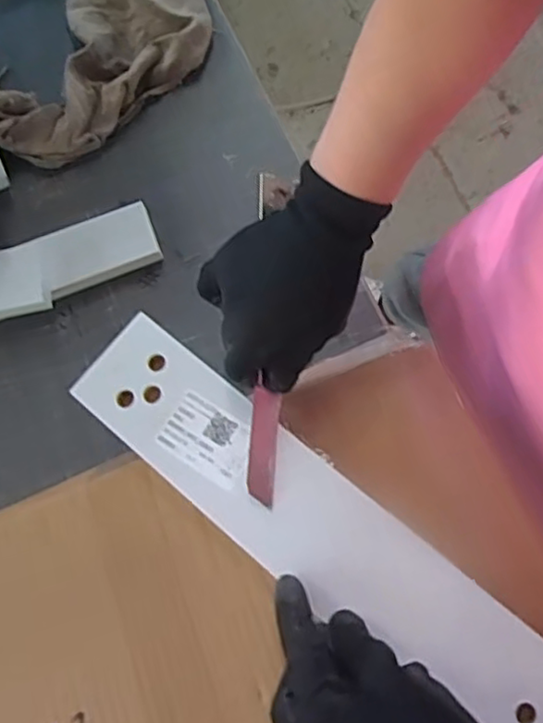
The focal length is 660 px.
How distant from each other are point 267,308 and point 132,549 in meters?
0.18

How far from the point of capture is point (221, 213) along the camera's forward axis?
1.797 feet

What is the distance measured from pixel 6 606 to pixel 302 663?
0.19 metres

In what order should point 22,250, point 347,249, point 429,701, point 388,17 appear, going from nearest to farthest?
1. point 388,17
2. point 429,701
3. point 347,249
4. point 22,250

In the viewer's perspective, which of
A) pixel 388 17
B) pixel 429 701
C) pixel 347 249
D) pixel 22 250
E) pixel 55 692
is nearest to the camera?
pixel 388 17

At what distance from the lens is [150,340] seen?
17.67 inches

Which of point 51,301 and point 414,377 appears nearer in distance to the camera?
point 414,377

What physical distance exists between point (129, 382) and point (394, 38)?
270 mm

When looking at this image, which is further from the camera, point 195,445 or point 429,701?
point 195,445

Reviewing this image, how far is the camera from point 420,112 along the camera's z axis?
33.1 centimetres

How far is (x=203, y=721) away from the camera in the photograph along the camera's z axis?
415 mm

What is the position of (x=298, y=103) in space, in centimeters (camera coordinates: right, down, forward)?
(5.7, -55.1, 132.4)

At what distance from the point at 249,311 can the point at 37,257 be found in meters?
0.22

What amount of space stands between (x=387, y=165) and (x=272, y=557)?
23.7 centimetres

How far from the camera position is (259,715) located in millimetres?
413

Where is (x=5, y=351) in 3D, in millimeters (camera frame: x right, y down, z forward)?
(-211, -12, 532)

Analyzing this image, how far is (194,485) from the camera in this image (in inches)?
16.69

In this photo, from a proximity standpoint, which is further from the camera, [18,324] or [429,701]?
[18,324]

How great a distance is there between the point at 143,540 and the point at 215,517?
5.6 centimetres

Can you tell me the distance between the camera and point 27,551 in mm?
438

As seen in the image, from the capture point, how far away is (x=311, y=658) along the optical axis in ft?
1.20

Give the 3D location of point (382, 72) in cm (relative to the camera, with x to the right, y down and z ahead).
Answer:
(5.6, -14.7, 31.3)

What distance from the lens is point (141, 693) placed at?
42.0 centimetres
